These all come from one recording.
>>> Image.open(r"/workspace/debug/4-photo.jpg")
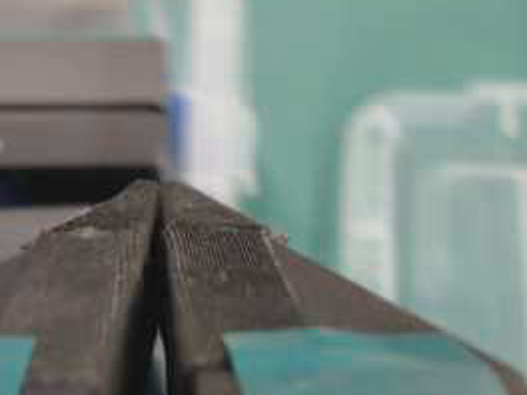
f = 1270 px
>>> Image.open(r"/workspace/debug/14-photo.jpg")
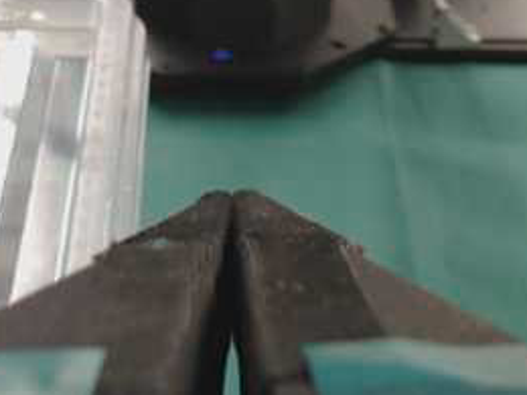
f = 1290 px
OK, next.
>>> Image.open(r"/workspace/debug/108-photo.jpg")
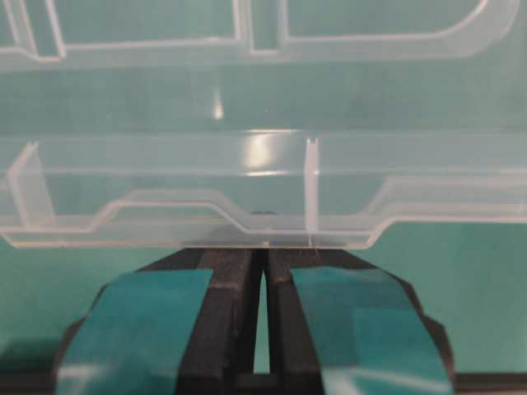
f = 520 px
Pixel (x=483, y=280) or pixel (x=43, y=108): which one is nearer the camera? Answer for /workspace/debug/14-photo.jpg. pixel (x=43, y=108)
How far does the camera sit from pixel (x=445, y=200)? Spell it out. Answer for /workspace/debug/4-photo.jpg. five hundred fifty-two millimetres
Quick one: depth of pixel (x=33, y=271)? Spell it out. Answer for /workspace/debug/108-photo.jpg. three hundred twenty-one millimetres
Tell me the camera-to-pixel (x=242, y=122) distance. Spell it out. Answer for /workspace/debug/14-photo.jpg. seven hundred forty-one millimetres
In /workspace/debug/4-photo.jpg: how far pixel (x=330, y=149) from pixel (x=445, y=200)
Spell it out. fifty-five millimetres
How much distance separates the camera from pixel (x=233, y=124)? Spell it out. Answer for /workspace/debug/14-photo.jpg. seven hundred thirty-nine millimetres
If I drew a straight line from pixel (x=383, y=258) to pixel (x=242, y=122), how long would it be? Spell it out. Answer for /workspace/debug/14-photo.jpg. one hundred forty-seven millimetres
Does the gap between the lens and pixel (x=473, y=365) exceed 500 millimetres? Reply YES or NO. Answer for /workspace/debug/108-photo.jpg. NO
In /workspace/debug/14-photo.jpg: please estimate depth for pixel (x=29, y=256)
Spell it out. four hundred forty-two millimetres
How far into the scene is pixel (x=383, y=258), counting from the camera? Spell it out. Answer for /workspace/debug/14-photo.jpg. six hundred thirty-five millimetres
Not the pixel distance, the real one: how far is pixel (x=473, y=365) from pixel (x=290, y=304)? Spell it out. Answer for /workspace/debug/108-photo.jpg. three hundred forty-seven millimetres
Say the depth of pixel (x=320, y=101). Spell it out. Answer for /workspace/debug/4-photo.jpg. five hundred eighty-two millimetres
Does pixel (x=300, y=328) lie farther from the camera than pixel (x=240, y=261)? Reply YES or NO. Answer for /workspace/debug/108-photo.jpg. NO
